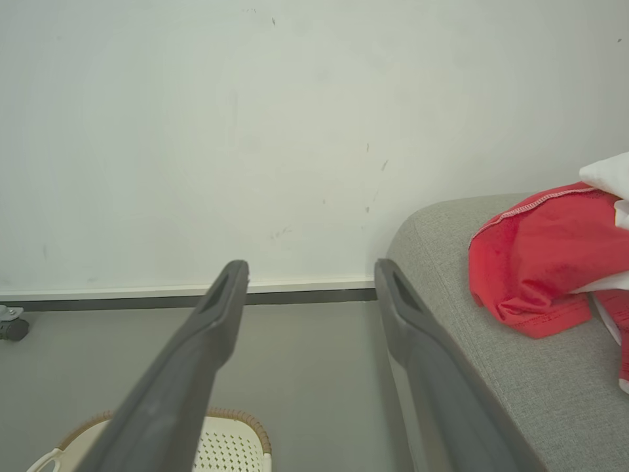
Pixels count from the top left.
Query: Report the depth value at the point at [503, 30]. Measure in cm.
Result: ~50.1 centimetres.
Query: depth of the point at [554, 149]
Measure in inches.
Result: ~23.0 inches.
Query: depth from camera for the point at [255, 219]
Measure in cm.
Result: ~69.4 centimetres.
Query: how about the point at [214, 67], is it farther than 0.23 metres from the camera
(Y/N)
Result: Y.
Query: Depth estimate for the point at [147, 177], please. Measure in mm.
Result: ~659 millimetres.
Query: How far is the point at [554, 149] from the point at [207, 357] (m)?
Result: ~0.722 metres.
